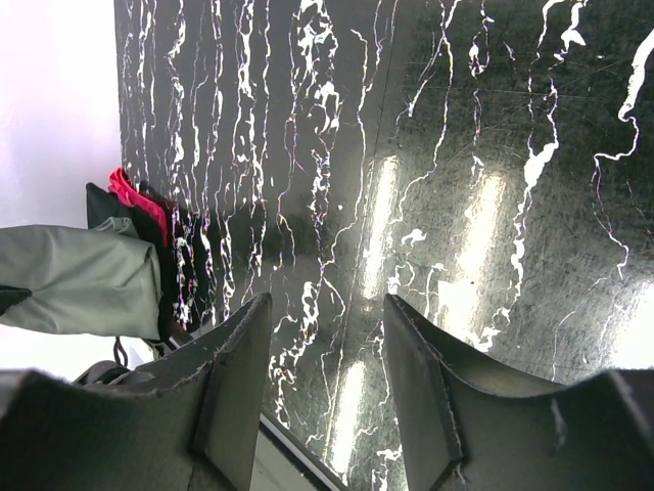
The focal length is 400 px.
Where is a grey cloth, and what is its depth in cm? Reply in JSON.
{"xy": [94, 280], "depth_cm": 58.6}
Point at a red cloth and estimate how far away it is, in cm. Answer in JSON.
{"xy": [121, 188], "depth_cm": 72.5}
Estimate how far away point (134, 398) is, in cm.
5.0
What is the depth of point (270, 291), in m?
0.46
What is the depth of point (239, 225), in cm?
48.9
